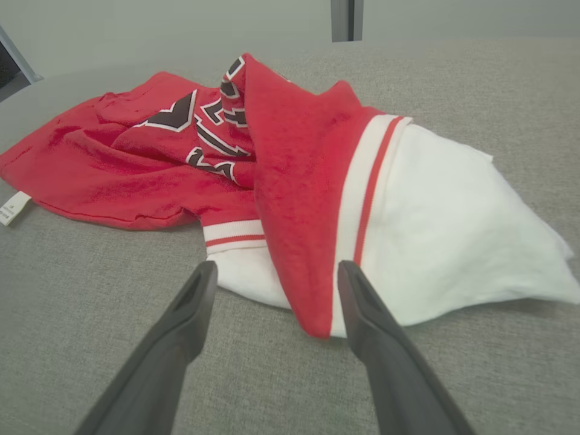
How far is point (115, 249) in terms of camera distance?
205 millimetres

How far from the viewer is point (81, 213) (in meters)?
0.223

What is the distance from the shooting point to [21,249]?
8.68 inches

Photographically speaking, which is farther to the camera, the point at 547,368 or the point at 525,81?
the point at 525,81

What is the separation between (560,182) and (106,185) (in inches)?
12.26

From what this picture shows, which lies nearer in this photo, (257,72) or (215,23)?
(257,72)

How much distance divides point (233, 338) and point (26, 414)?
0.127 metres

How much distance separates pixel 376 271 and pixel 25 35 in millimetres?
1269

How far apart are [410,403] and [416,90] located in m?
0.274

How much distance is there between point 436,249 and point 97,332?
0.194 m

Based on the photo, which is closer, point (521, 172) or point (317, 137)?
point (317, 137)

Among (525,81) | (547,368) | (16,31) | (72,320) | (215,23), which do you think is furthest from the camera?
(16,31)

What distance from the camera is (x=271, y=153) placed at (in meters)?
0.142

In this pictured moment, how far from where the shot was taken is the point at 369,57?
1.120 feet

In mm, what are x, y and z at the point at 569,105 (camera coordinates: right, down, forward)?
(214, -86, 241)

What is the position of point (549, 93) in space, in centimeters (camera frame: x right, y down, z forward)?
(20.9, -9.9, 25.4)

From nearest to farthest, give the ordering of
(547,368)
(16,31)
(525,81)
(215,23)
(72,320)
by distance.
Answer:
1. (547,368)
2. (72,320)
3. (525,81)
4. (215,23)
5. (16,31)

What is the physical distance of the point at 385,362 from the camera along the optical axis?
7.0cm

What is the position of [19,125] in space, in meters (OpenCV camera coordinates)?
(-0.355, -0.122, 0.368)

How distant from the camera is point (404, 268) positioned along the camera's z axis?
12.8 cm

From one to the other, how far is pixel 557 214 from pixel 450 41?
0.267 meters

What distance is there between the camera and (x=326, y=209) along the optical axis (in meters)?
0.135

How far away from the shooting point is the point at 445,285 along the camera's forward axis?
12.7 cm
